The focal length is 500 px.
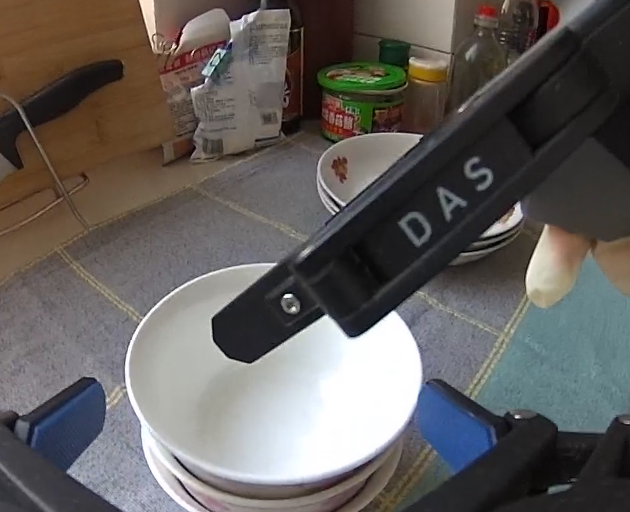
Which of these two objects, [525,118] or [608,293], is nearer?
[525,118]

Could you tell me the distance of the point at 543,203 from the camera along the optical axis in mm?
132

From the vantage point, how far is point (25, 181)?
0.347m

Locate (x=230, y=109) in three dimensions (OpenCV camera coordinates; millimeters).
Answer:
(-87, -153, 503)

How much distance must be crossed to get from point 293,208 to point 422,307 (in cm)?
15.7

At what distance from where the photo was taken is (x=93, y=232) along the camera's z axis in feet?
1.303

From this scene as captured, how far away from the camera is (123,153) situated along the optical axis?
40.8cm

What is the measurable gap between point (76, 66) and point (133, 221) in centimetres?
14.6

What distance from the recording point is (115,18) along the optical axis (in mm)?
384

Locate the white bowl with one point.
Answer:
[273,386]

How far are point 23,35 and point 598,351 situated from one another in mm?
501

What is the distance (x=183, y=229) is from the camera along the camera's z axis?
16.13 inches

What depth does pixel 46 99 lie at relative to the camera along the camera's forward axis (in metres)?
0.334

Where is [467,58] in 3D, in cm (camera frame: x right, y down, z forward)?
(18.5, -23.3, 54.5)

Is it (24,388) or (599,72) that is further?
(24,388)

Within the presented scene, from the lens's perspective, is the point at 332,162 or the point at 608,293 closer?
the point at 608,293

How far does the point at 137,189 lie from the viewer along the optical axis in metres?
0.466

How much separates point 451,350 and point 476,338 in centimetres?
2.2
